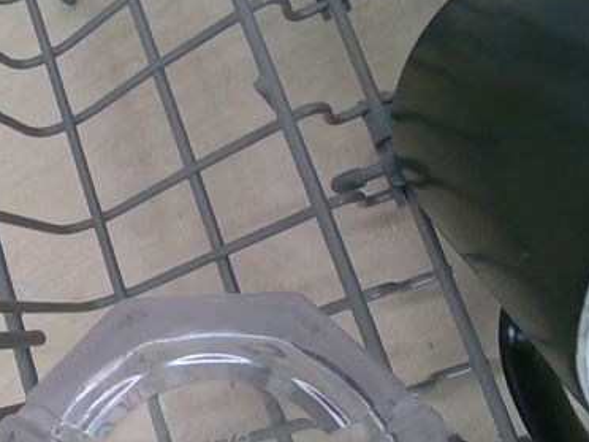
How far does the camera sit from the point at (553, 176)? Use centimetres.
10.9 cm
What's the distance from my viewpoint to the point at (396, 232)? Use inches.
9.1 in
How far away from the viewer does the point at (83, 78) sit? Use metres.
0.265 m
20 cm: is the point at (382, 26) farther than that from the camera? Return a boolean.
true
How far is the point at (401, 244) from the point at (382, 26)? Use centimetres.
8.4 cm
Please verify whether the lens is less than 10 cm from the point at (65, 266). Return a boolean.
false
